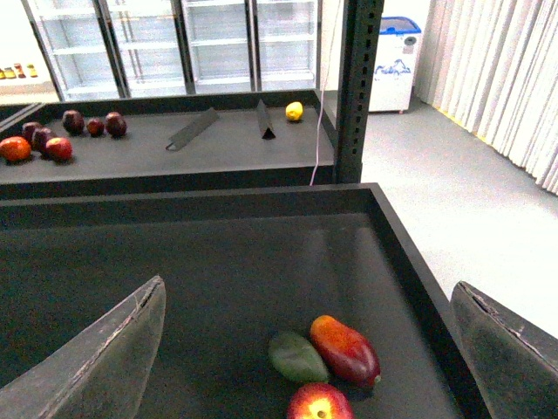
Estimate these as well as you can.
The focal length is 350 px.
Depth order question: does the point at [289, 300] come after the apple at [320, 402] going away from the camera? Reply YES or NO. YES
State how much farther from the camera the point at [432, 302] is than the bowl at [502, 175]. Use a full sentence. This image doesn't seem to have a bowl in it.
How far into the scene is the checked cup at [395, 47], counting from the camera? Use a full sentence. I can't see the checked cup here.
